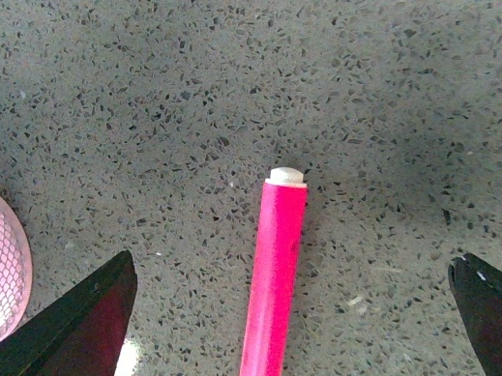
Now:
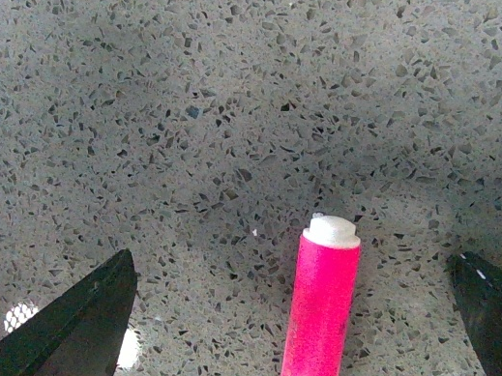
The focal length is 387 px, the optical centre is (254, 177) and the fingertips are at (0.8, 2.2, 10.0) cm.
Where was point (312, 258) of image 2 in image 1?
[271, 197]
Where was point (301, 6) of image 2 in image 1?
[264, 17]
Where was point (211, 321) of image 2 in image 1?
[199, 254]
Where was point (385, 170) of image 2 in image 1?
[326, 135]
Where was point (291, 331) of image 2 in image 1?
[256, 257]
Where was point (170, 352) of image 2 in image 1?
[168, 280]
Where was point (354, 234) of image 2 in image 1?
[303, 180]
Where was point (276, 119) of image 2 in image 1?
[246, 99]
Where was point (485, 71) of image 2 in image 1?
[394, 62]
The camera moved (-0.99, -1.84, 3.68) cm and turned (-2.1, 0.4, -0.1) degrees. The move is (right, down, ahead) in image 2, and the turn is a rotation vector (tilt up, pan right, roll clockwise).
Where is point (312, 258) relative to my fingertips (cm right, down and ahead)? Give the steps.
In image 1: (271, 197)
Lens distortion: small
Corrected for the turn = (271, 197) rotated by (2.1, -0.4, 0.1) degrees = (268, 183)
Parallax in y = 183 - 258 = -75 px
Pixels from centre = 183 - 177 = 6 px
Depth = (focal length * move down - pixels from centre * move ahead) / parallax = (387 * (-1.84) - 6 * 3.68) / (-75) = (-712.08 - 22.08) / (-75) = -734.16 / (-75) = 9.8 cm
Right of the camera = (x - centre x) * depth / focal length = (312 - 254) * 9.8 / 387 = 1.5 cm
Down from the camera = (y - centre y) * depth / focal length = (258 - 177) * 9.8 / 387 = 2.1 cm
From the fingertips = (right, down, depth) - fingertips = (1.5, 2.1, 9.8) - (0.8, 2.2, 10.0) = (0.7, -0.1, -0.2) cm
Between the fingers? yes
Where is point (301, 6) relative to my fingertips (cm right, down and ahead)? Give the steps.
In image 1: (264, 17)
Lens distortion: small
Corrected for the turn = (264, 17) rotated by (2.1, -0.4, 0.1) degrees = (262, 0)
Parallax in x = 262 - 301 = -39 px
Pixels from centre = 262 - 254 = 8 px
Depth = (focal length * move right - pixels from centre * move ahead) / parallax = (387 * (-0.99) - 8 * 3.68) / (-39) = (-383.13 - 29.44) / (-39) = -412.57 / (-39) = 10.6 cm
Right of the camera = (x - centre x) * depth / focal length = (301 - 254) * 10.6 / 387 = 1.3 cm
Down from the camera = (y - centre y) * depth / focal length = (6 - 177) * 10.6 / 387 = -4.7 cm
From the fingertips = (right, down, depth) - fingertips = (1.3, -4.7, 10.6) - (0.8, 2.2, 10.0) = (0.5, -6.9, 0.6) cm
Between the fingers? no
